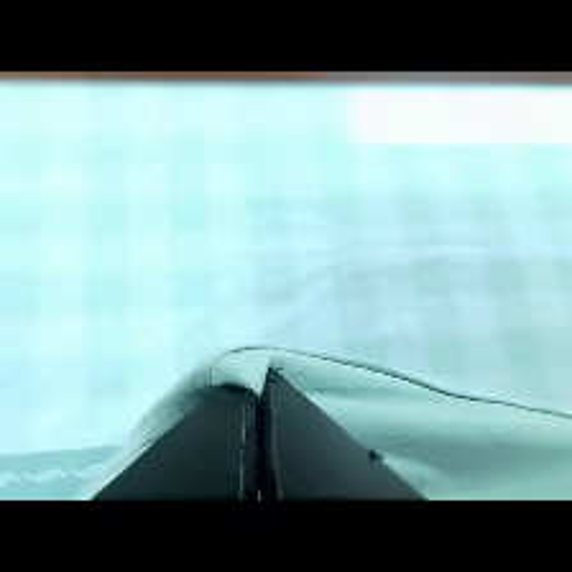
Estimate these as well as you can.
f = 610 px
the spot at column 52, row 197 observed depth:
554 millimeters.
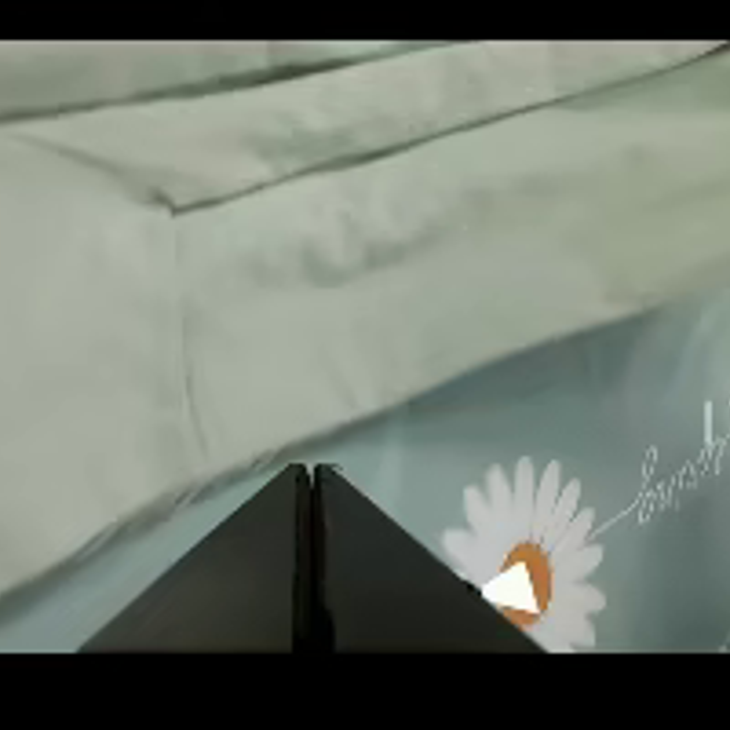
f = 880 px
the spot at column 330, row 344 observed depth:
356 millimeters.
